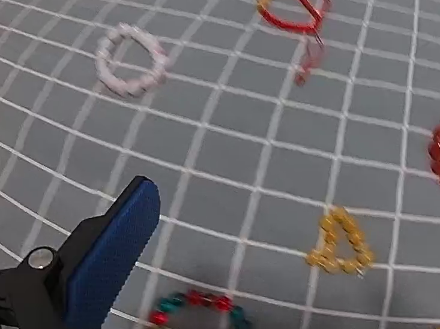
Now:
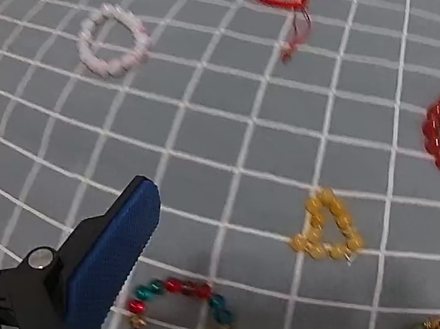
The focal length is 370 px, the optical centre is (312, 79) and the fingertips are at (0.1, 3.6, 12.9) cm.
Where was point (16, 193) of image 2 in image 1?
[35, 207]
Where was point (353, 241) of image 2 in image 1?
[364, 256]
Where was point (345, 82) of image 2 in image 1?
[356, 105]
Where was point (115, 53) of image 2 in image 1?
[134, 72]
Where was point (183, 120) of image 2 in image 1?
[203, 141]
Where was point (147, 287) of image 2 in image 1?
[169, 300]
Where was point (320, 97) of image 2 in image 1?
[333, 119]
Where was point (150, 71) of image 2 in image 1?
[169, 92]
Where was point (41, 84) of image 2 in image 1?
[59, 101]
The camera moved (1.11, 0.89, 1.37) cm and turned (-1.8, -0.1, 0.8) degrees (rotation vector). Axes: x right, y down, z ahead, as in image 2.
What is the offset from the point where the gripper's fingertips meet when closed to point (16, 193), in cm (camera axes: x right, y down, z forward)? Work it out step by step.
Same point in image 1: (35, 207)
Lens distortion: too large to triangulate
Estimated depth: about 19.1 cm
Right of the camera: about -21.1 cm
Down from the camera: about 8.1 cm
From the fingertips = (right, down, depth) - fingertips = (-21.1, 8.1, 19.1) - (0.1, 3.6, 12.9) = (-21.2, 4.5, 6.2) cm
Between the fingers? no
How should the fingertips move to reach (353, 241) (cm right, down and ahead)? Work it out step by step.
Same point in image 1: (364, 256)
Lens distortion: too large to triangulate
Estimated depth: about 20.9 cm
Right of the camera: about 2.5 cm
Down from the camera: about 9.9 cm
From the fingertips = (right, down, depth) - fingertips = (2.5, 9.9, 20.9) - (0.1, 3.6, 12.9) = (2.4, 6.3, 8.0) cm
Between the fingers? no
